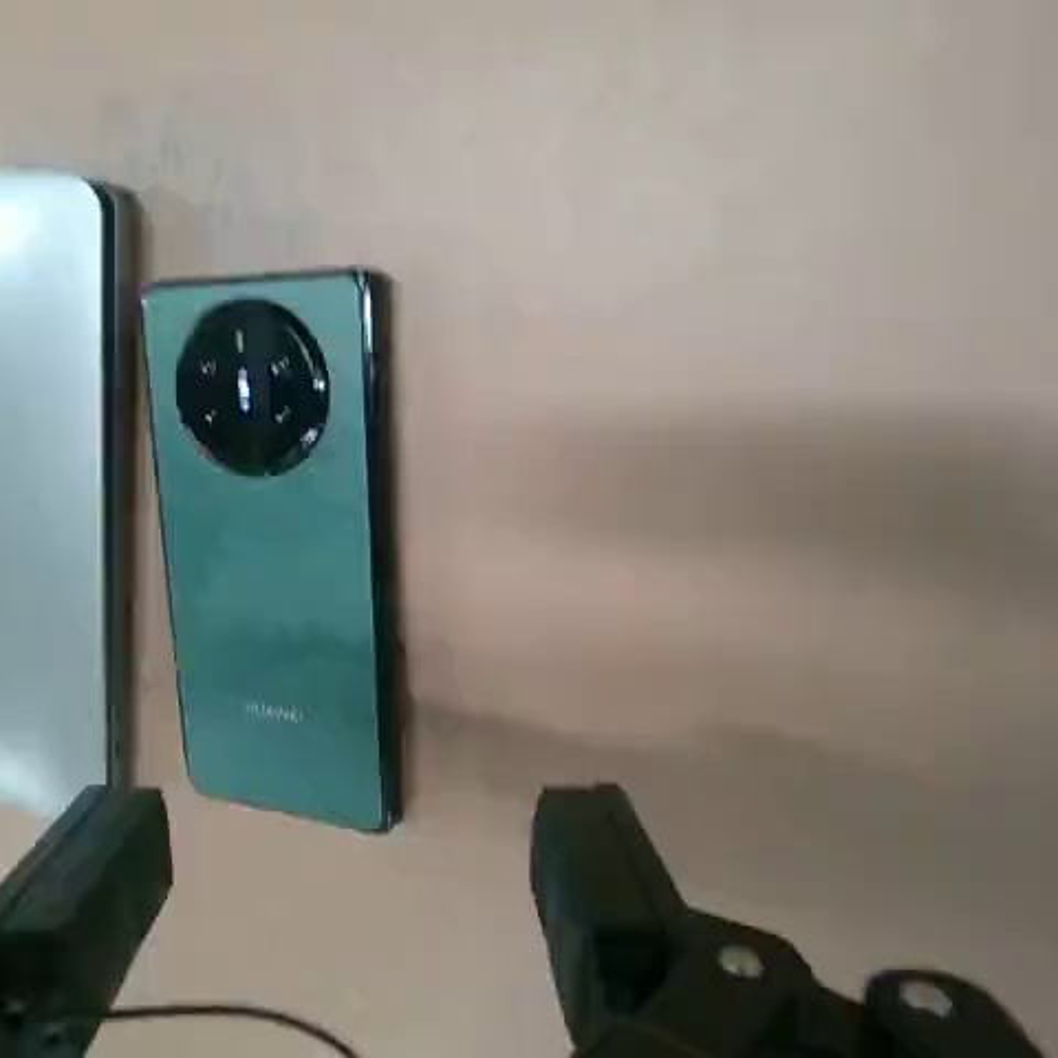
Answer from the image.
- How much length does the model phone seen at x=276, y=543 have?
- 6.2 in.
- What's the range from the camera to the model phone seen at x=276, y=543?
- 9.5 in.
